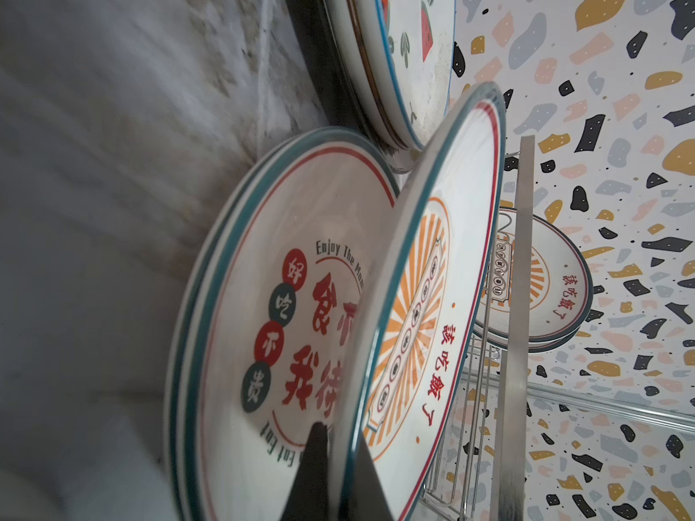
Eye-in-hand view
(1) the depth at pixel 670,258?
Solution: 55.5 centimeters or so.
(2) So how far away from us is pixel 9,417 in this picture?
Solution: Around 6.2 centimeters.
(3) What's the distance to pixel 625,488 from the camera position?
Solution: Maybe 69.9 centimeters.
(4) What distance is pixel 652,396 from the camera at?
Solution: Maybe 74.6 centimeters.
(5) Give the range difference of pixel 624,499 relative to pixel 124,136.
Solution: Just about 60.7 centimeters.
